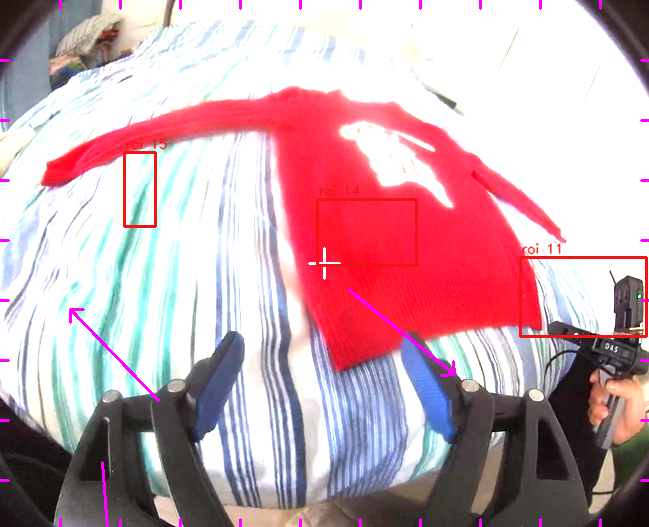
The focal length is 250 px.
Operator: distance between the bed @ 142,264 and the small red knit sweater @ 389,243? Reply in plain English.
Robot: The 3D distance between the bed @ 142,264 and the small red knit sweater @ 389,243 comes to 7.5 in.
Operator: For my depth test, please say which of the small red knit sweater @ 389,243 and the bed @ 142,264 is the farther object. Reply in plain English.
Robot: In terms of distance to the camera, between the small red knit sweater @ 389,243 and the bed @ 142,264 the larger belongs to the small red knit sweater.
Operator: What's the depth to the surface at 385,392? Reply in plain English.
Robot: From where the picture was taken, the surface at 385,392 is about 5.3 in away.
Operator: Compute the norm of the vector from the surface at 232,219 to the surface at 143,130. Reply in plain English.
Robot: Measured point to point, the surface at 232,219 and the surface at 143,130 are 8.3 in apart.
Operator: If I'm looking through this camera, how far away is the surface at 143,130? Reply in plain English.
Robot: The camera is separated from the surface at 143,130 by 8.8 in.
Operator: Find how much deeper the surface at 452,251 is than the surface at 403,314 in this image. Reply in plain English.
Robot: The depth of the surface at 452,251 exceeds that of the surface at 403,314 by 2.2 in.
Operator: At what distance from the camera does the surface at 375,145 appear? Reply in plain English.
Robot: The distance between the lens and the surface at 375,145 is 12.9 in.
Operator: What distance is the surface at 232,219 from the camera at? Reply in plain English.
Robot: The distance between the camera and the surface at 232,219 comes out to 7.2 in.
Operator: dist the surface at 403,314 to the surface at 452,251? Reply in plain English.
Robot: Between the surface at 403,314 and the surface at 452,251, the distance is 4.1 in.
